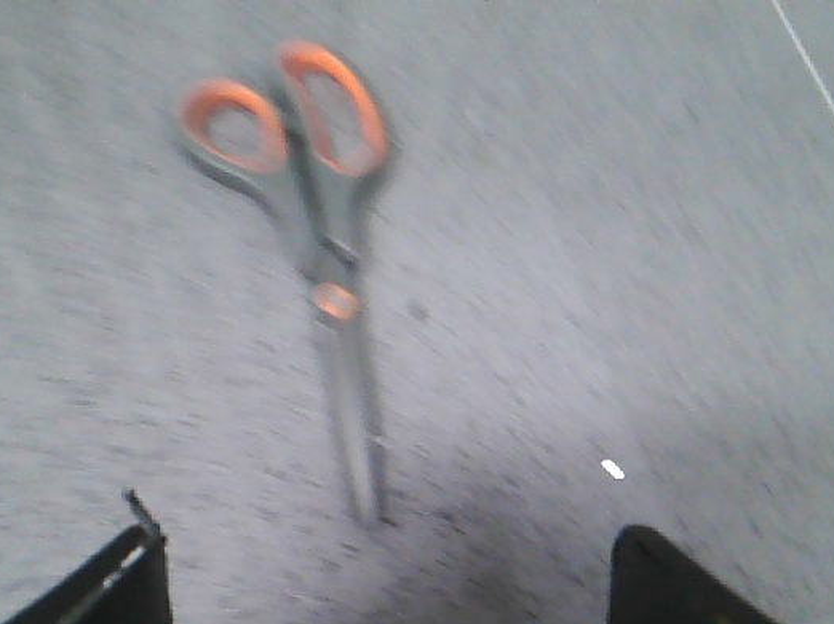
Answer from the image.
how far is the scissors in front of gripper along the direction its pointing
199 millimeters
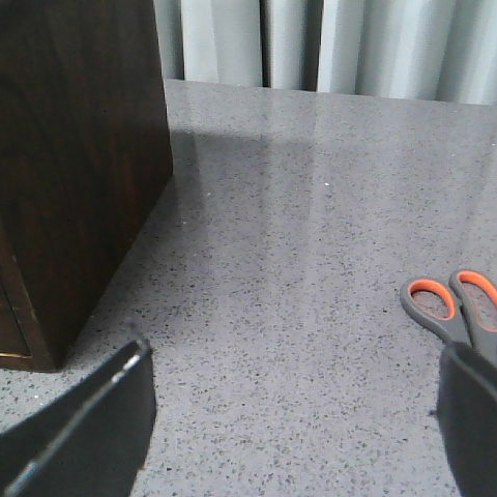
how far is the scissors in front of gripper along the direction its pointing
212 millimeters
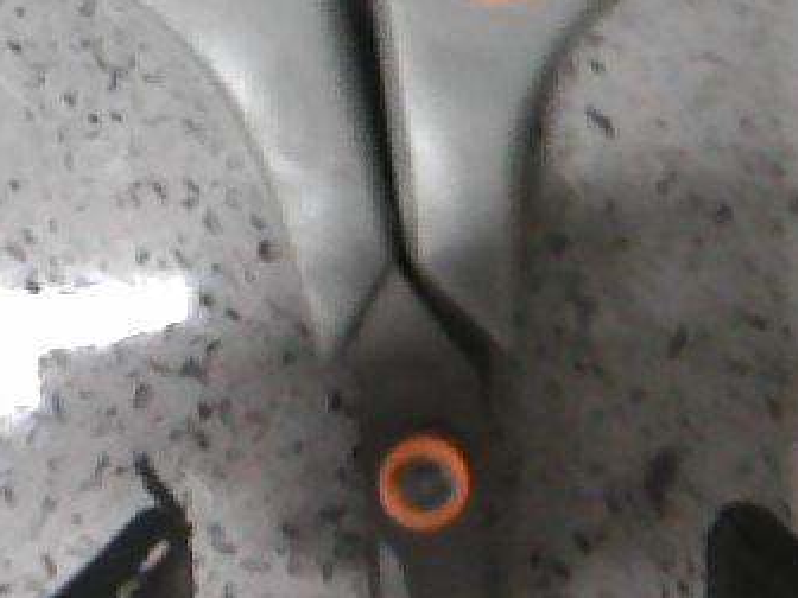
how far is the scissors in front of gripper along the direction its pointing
29 millimeters
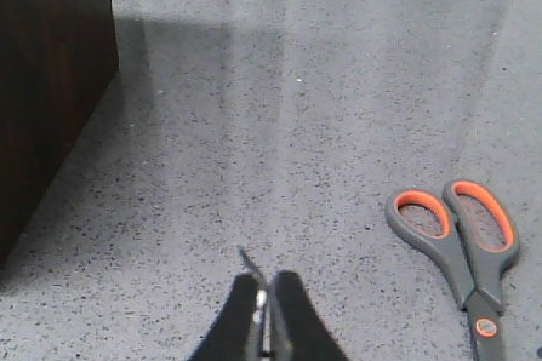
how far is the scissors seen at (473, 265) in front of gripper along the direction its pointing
201 millimeters
